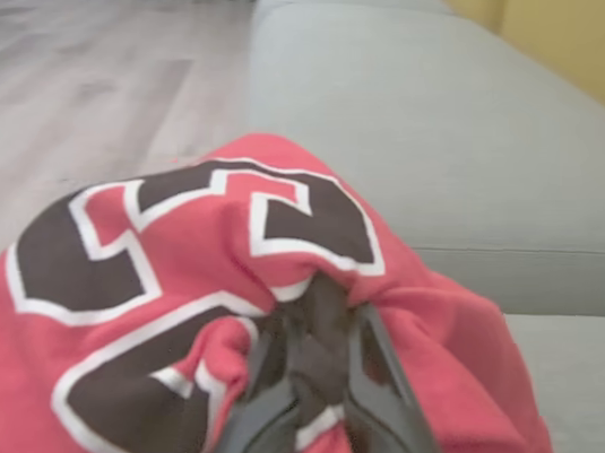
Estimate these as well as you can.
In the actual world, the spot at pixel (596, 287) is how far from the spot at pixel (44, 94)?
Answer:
About 171.5 cm apart.
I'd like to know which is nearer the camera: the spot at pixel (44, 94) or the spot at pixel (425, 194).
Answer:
the spot at pixel (425, 194)
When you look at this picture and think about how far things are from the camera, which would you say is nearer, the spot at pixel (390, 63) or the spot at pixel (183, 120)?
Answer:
The spot at pixel (390, 63), I think.
